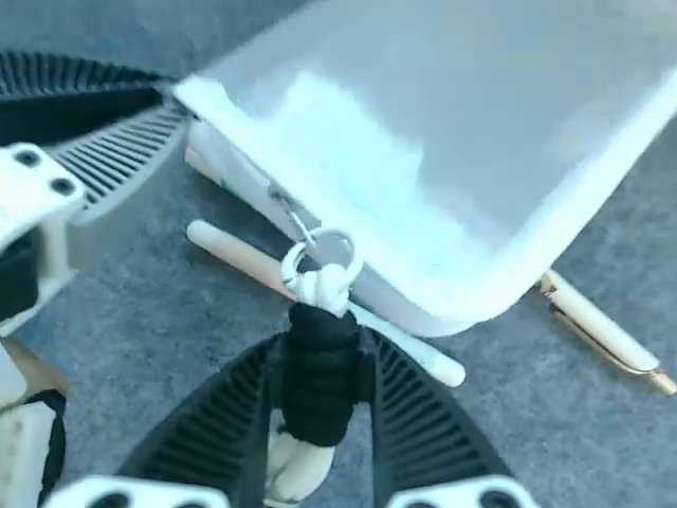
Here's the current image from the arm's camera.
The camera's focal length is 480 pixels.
Given the gold-tipped pen seen at (598, 331) and the black zipper-pull toggle seen at (318, 382), return the one closer to the camera. the black zipper-pull toggle
Given the cream pen seen at (238, 253) and pixel (8, 82), return the one closer to the camera. pixel (8, 82)
Given pixel (368, 340) and pixel (562, 24), return the one closer to the camera. pixel (368, 340)
Find the distance between pixel (513, 144) and the camera. [centimetres] Roughly is fine. about 22 cm
